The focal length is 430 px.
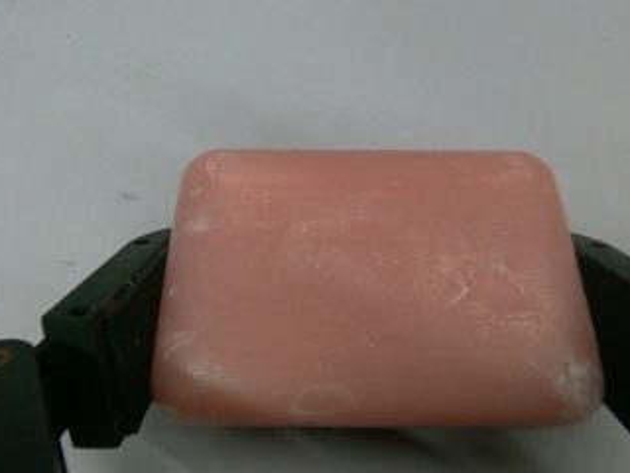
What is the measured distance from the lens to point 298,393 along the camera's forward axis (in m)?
0.063

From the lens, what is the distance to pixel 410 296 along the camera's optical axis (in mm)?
68

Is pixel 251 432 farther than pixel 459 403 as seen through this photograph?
Yes

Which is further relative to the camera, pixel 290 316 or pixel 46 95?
pixel 46 95

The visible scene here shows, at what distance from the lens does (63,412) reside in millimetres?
66

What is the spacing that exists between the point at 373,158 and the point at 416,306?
0.028 metres

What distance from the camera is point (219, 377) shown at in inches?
2.54

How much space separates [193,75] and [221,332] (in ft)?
0.309

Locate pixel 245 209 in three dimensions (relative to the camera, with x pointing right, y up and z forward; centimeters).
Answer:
(-1.2, 0.5, 7.5)

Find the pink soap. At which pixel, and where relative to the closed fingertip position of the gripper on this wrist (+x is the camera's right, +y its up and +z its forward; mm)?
(373, 290), offset (-3, -2, -44)

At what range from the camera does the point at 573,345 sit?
0.064 metres

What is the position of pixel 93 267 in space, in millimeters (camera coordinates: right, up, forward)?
(-55, -8, 108)

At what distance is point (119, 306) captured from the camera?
67mm

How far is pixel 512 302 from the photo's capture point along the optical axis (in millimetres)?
67

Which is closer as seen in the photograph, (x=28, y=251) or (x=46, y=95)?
(x=28, y=251)

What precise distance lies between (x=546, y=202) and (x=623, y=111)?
0.250 ft

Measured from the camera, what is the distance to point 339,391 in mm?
63

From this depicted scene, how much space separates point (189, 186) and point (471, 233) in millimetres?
50
